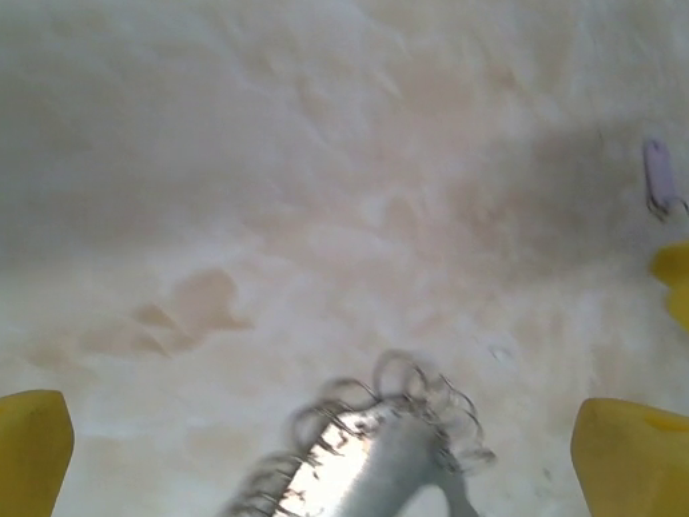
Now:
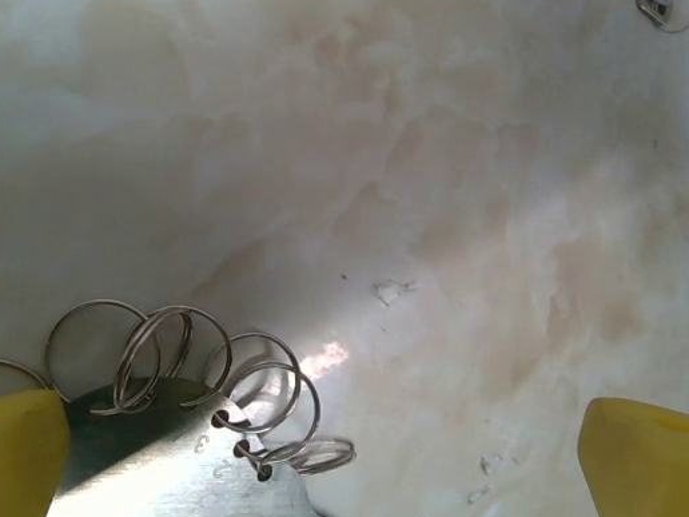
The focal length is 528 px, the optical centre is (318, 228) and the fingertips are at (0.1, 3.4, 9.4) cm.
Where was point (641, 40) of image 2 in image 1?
[651, 227]
